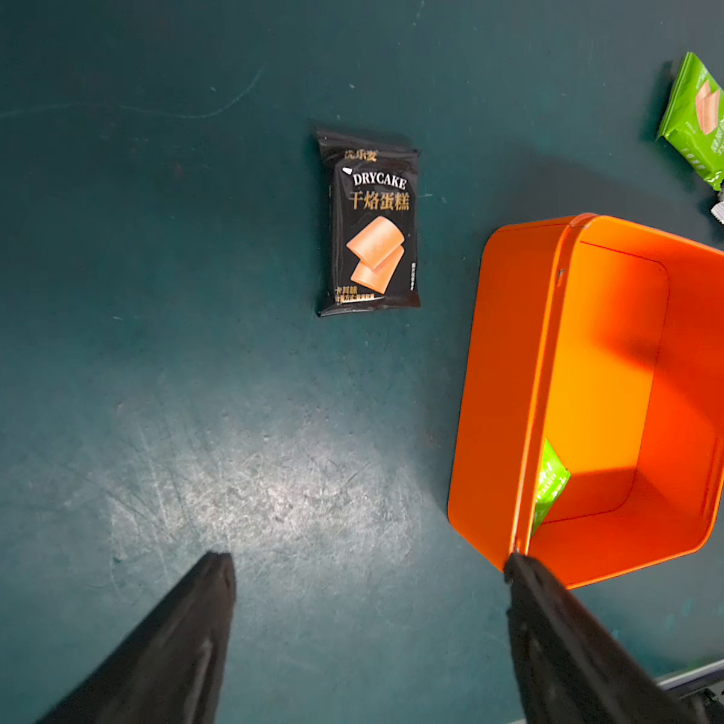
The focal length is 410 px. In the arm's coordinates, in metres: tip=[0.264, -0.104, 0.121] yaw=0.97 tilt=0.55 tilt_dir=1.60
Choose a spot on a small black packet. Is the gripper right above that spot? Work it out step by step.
Small black packet: at (370, 167)
Going straight down, the gripper lands at: (270, 432)
Gap right in the image ≈ 0.045 m
Gap up in the image ≈ 0.112 m
Image right, in the arm's axes = (cos(yaw), sin(yaw)) = (cos(0.97), sin(0.97)) = (0.565, 0.825)
Image up, in the arm's axes = (-sin(yaw), cos(yaw)) = (-0.825, 0.565)
Move = gap right × image right + gap up × image up = 0.045 × (0.565, 0.825) + 0.112 × (-0.825, 0.565) = (-0.067, 0.100) m
Target = tip + move = (0.264, -0.104) + (-0.067, 0.100) = (0.197, -0.004) m
Length of the move = √((-0.067)² + 0.100²) = 0.120 m
Lined up (within 0.02 m)? 0.120 ≥ 0.02, so no
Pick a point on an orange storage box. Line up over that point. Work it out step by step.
Orange storage box: at (615, 318)
Going straight down, the gripper lands at: (270, 432)
Gap right in the image ≈ 0.240 m
Gap up in the image ≈ 0.042 m
Image right, in the arm's axes = (cos(yaw), sin(yaw)) = (cos(0.97), sin(0.97)) = (0.565, 0.825)
Image up, in the arm's axes = (-sin(yaw), cos(yaw)) = (-0.825, 0.565)
Move = gap right × image right + gap up × image up = 0.240 × (0.565, 0.825) + 0.042 × (-0.825, 0.565) = (0.101, 0.222) m
Target = tip + move = (0.264, -0.104) + (0.101, 0.222) = (0.365, 0.118) m
Length of the move = √(0.101² + 0.222²) = 0.244 m
Lined up to begin with (within 0.02 m)? 0.244 ≥ 0.02, so no
